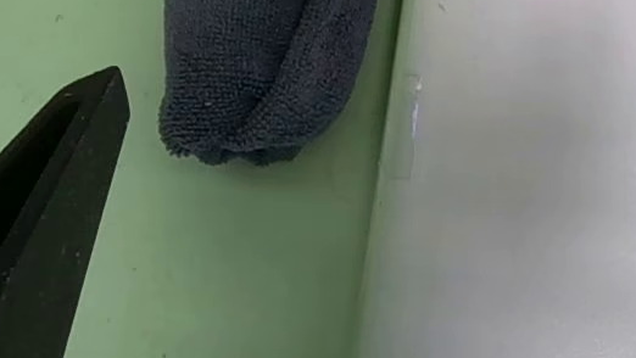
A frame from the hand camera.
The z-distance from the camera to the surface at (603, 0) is 22.3 cm.
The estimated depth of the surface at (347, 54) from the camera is 20.4 cm.
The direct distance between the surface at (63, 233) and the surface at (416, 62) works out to 15.0 cm.
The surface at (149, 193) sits 24.5 cm from the camera.
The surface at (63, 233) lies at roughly 10.1 cm from the camera.
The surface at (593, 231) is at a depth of 21.6 cm.
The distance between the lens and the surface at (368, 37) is 21.3 cm.
